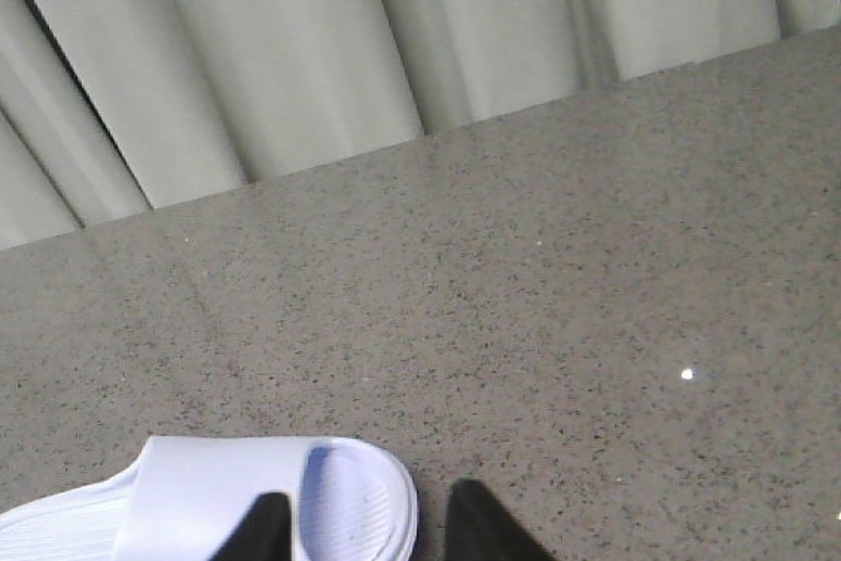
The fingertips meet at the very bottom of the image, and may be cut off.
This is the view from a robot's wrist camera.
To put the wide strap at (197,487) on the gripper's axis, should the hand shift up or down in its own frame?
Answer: It's down.
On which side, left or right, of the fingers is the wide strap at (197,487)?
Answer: left
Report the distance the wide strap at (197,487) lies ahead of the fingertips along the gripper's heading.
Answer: 18.1 cm ahead.
